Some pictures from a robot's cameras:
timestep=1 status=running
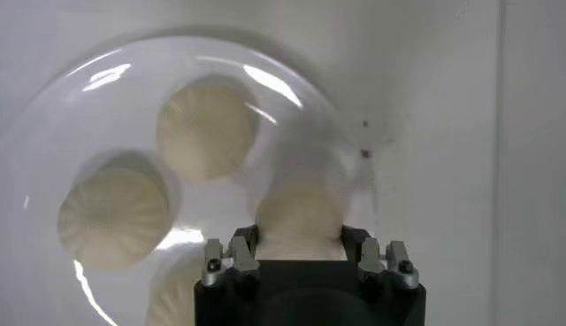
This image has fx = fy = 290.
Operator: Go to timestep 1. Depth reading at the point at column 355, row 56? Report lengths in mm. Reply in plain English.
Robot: The distance between the lens and the point at column 355, row 56 is 332 mm.
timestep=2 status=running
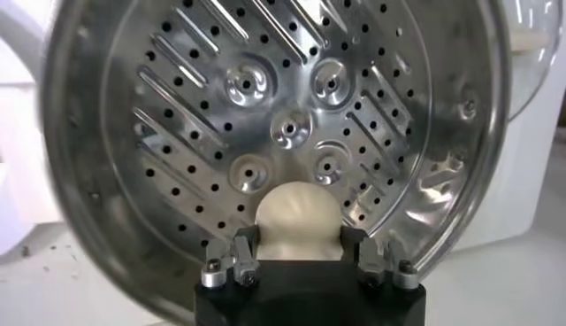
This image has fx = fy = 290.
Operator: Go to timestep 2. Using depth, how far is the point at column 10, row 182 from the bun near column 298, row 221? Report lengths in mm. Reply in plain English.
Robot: The bun near column 298, row 221 lies at a distance from the point at column 10, row 182 of about 310 mm.
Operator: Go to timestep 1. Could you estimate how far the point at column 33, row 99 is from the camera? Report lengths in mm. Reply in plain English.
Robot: The camera is separated from the point at column 33, row 99 by 267 mm.
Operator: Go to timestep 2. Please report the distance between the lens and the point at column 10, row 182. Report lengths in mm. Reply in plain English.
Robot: Along the camera's viewing axis, the point at column 10, row 182 is 301 mm out.
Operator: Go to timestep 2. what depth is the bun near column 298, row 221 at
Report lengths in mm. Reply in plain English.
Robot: Seen from the camera, the bun near column 298, row 221 lies at a depth of 226 mm.
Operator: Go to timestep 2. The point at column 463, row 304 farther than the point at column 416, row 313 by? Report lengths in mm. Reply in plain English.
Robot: The camera's distance to the point at column 463, row 304 is greater than its distance to the point at column 416, row 313 by 300 mm.
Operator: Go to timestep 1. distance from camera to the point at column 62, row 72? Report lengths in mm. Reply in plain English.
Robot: The estimated depth of the point at column 62, row 72 from the camera is 275 mm.
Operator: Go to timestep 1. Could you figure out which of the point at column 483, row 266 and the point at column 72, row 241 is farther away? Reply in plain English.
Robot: When the point at column 483, row 266 and the point at column 72, row 241 are compared by camera distance, the farther is the point at column 483, row 266.
